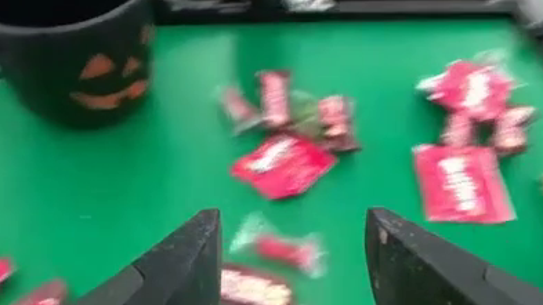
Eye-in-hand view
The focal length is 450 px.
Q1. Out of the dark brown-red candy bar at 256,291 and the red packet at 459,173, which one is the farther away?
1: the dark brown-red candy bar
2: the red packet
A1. 2

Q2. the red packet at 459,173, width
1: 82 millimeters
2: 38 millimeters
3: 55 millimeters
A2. 1

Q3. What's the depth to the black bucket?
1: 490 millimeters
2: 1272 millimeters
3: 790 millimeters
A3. 1

